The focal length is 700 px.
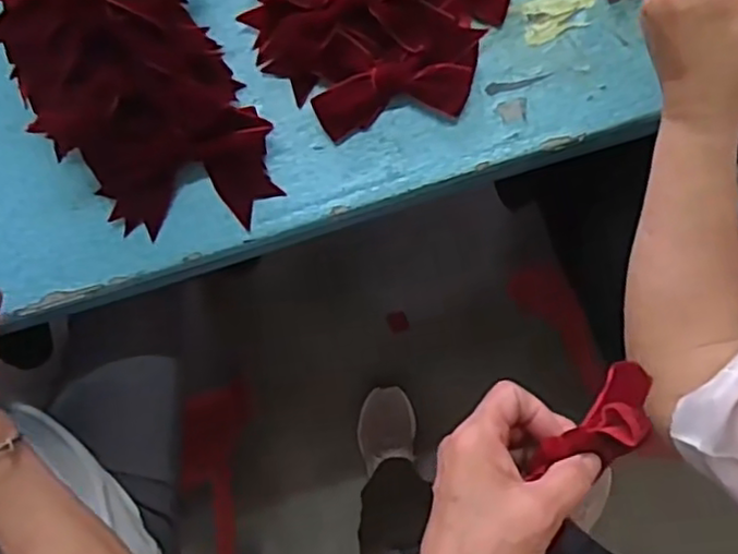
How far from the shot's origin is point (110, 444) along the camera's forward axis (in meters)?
0.672

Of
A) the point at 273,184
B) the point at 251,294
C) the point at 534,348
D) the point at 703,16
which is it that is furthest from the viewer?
the point at 534,348

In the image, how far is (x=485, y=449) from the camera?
0.352m

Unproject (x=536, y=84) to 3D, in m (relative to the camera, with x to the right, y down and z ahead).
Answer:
(0.136, -0.156, 0.575)

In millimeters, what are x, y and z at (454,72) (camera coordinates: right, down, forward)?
(67, -161, 554)

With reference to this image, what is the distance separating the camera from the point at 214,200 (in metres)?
0.570

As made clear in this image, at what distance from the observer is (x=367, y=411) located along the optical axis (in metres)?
1.241

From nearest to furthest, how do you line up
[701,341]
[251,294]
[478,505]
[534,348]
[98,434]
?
[478,505]
[701,341]
[98,434]
[251,294]
[534,348]

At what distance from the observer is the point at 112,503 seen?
2.122 ft

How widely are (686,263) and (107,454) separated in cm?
53.2

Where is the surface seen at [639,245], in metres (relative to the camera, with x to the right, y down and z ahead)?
(0.184, -0.021, 0.482)

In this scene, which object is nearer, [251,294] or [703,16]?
[703,16]

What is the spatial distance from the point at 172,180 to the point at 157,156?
24mm

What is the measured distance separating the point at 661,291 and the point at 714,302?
0.033m

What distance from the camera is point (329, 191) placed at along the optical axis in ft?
1.877

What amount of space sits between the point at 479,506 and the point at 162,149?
0.364 metres

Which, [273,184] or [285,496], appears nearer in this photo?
[273,184]

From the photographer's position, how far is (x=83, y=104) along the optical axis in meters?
0.507

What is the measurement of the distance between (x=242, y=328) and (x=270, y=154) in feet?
2.492

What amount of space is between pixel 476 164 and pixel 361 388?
3.077 feet

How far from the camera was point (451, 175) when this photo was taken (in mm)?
573

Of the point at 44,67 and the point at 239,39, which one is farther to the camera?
the point at 239,39

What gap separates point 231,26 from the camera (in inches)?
22.83
